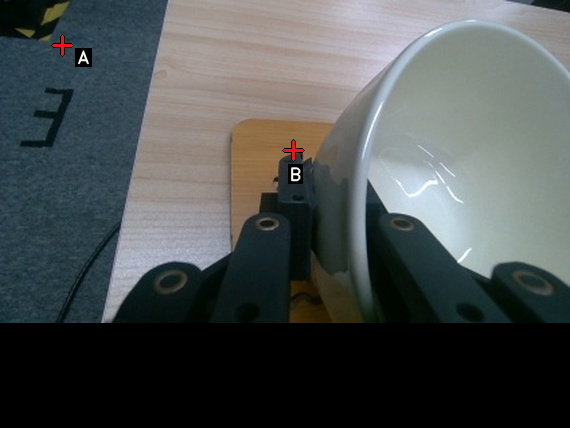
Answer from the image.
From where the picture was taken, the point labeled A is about 91.5 centimeters away.
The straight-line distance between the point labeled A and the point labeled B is 109.2 centimeters.
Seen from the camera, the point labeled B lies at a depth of 16.8 centimeters.
